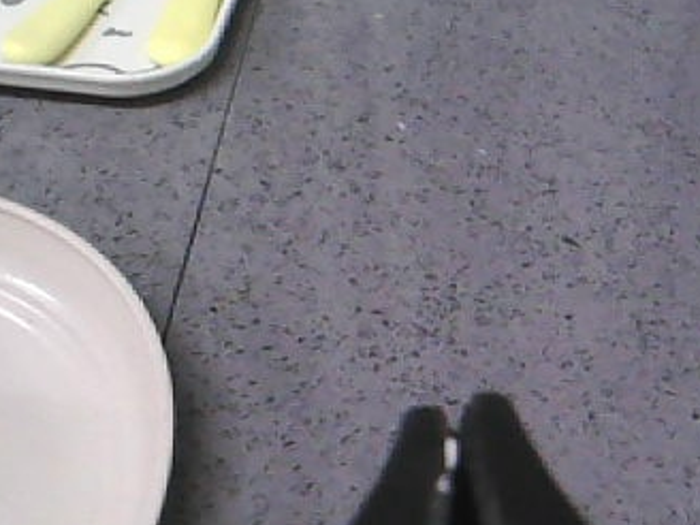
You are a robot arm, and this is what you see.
the point at (289, 163)/the point at (52, 506) closer to camera	The point at (52, 506)
the point at (587, 45) camera range	426 mm
the point at (425, 293) camera distance	329 mm
true distance the point at (425, 293) to the point at (205, 410)	76 mm
the point at (688, 267) depth value	339 mm
camera depth of the point at (205, 372)	309 mm
the point at (205, 410) z distance from camera	300 mm
the point at (587, 45) distance from the point at (289, 163)	143 mm
